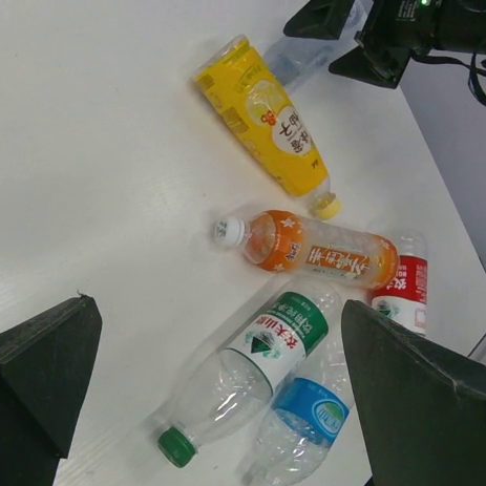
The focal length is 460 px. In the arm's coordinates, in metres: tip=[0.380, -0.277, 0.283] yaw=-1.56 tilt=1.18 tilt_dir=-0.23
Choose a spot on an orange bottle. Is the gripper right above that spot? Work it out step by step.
Orange bottle: at (290, 241)
Going straight down, the gripper lands at: (64, 337)
Gap right in the image ≈ 0.190 m
Gap up in the image ≈ 0.096 m
Image right, in the arm's axes = (cos(yaw), sin(yaw)) = (cos(-1.56), sin(-1.56)) = (0.011, -1.000)
Image up, in the arm's axes = (-sin(yaw), cos(yaw)) = (1.000, 0.011)
Move = gap right × image right + gap up × image up = 0.190 × (0.011, -1.000) + 0.096 × (1.000, 0.011) = (0.098, -0.189) m
New position = tip + move = (0.380, -0.277) + (0.098, -0.189) = (0.478, -0.466) m
Distance to move = √(0.098² + (-0.189)²) = 0.213 m
Lined up (within 0.02 m)? 0.213 ≥ 0.02, so no
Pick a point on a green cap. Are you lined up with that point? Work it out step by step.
Green cap: at (175, 446)
Going straight down, the gripper lands at: (64, 337)
Gap right in the image ≈ 0.089 m
Gap up in the image ≈ -0.087 m
Image right, in the arm's axes = (cos(yaw), sin(yaw)) = (cos(-1.56), sin(-1.56)) = (0.011, -1.000)
Image up, in the arm's axes = (-sin(yaw), cos(yaw)) = (1.000, 0.011)
Move = gap right × image right + gap up × image up = 0.089 × (0.011, -1.000) + (-0.087) × (1.000, 0.011) = (-0.086, -0.090) m
New position = tip + move = (0.380, -0.277) + (-0.086, -0.090) = (0.294, -0.367) m
Distance to move = √((-0.086)² + (-0.090)²) = 0.124 m
Lined up (within 0.02 m)? 0.124 ≥ 0.02, so no
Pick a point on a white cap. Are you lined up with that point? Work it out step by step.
White cap: at (231, 225)
Going straight down, the gripper lands at: (64, 337)
Gap right in the image ≈ 0.134 m
Gap up in the image ≈ 0.109 m
Image right, in the arm's axes = (cos(yaw), sin(yaw)) = (cos(-1.56), sin(-1.56)) = (0.011, -1.000)
Image up, in the arm's axes = (-sin(yaw), cos(yaw)) = (1.000, 0.011)
Move = gap right × image right + gap up × image up = 0.134 × (0.011, -1.000) + 0.109 × (1.000, 0.011) = (0.110, -0.133) m
New position = tip + move = (0.380, -0.277) + (0.110, -0.133) = (0.490, -0.410) m
Distance to move = √(0.110² + (-0.133)²) = 0.173 m
Lined up (within 0.02 m)? 0.173 ≥ 0.02, so no
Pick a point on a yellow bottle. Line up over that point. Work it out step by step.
Yellow bottle: at (244, 91)
Going straight down, the gripper lands at: (64, 337)
Gap right in the image ≈ 0.136 m
Gap up in the image ≈ 0.240 m
Image right, in the arm's axes = (cos(yaw), sin(yaw)) = (cos(-1.56), sin(-1.56)) = (0.011, -1.000)
Image up, in the arm's axes = (-sin(yaw), cos(yaw)) = (1.000, 0.011)
Move = gap right × image right + gap up × image up = 0.136 × (0.011, -1.000) + 0.240 × (1.000, 0.011) = (0.241, -0.133) m
New position = tip + move = (0.380, -0.277) + (0.241, -0.133) = (0.621, -0.410) m
Distance to move = √(0.241² + (-0.133)²) = 0.275 m
Lined up already (within 0.02 m)? 0.275 ≥ 0.02, so no
